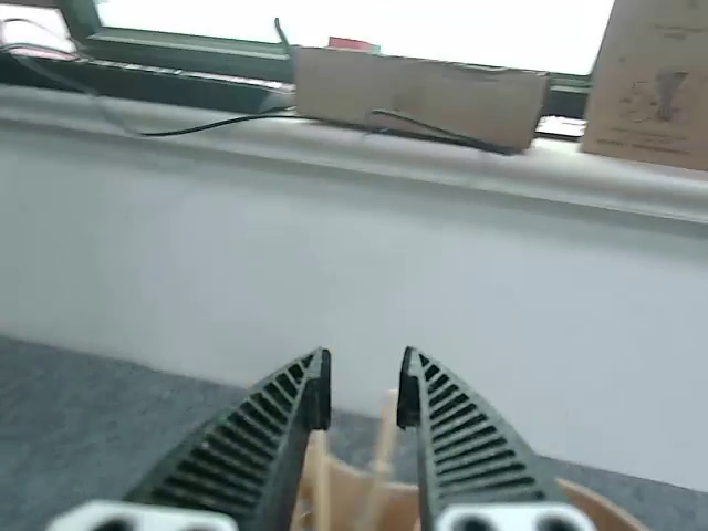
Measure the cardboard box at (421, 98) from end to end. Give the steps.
True size ~ 17.5 cm
Edges: (295, 84), (540, 112)
Size in the image = sqrt((540 - 295)**2 + (112 - 84)**2) = 247 px
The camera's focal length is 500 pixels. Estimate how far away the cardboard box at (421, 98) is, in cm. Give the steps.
Depth = focal length * true size / size in the image = 500 * 17.5 / 247 = 35.4 cm
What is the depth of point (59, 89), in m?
0.406
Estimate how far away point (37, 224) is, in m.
0.501
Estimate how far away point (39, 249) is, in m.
0.512
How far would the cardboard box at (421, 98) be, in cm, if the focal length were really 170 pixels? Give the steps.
Depth = focal length * true size / size in the image = 170 * 17.5 / 247 = 12.0 cm
